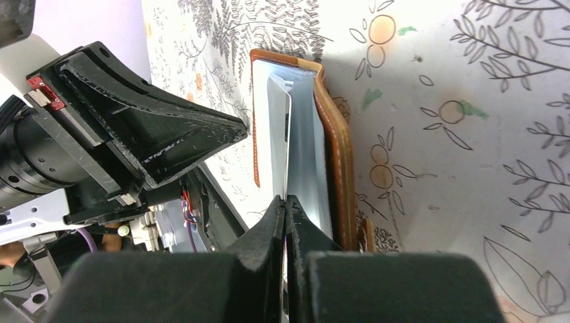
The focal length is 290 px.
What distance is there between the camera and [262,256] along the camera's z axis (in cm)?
7.3

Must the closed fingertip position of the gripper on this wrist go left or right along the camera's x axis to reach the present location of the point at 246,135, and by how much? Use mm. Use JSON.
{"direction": "left", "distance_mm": 32}

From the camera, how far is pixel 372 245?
140 mm

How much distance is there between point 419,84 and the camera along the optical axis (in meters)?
0.106

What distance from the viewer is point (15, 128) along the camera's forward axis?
0.191 meters

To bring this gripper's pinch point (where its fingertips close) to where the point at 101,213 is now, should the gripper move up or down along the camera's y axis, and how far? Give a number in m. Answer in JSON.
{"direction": "down", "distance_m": 0.044}

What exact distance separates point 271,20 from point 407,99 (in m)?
0.106

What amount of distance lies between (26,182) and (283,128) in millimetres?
188

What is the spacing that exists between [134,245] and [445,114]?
1.632 metres

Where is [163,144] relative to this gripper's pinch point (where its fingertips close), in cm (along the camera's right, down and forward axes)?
(-9.2, -3.3, 6.6)

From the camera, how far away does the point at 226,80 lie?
9.98 inches

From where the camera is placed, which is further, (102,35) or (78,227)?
(102,35)

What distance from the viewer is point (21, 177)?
0.643 feet

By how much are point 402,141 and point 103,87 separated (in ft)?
0.571

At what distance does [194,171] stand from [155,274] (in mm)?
401

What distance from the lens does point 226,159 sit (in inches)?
11.68

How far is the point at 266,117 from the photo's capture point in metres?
0.177

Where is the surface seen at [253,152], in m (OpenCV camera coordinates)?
(-0.028, -0.010, 0.238)

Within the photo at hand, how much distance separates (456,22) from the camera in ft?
0.298

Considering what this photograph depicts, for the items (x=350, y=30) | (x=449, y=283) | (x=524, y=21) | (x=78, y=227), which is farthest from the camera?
(x=78, y=227)

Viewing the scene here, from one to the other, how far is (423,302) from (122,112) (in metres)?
0.216

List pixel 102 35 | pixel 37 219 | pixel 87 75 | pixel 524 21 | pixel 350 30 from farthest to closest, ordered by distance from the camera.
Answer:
pixel 102 35
pixel 37 219
pixel 87 75
pixel 350 30
pixel 524 21

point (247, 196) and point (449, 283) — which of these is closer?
point (449, 283)

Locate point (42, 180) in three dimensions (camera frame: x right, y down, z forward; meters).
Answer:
(-0.172, 0.011, 0.201)

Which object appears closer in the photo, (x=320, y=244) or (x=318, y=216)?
(x=320, y=244)

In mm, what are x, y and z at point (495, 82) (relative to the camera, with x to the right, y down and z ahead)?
(62, -24, 85)

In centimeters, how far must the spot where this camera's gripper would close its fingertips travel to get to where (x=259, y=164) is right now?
7.0
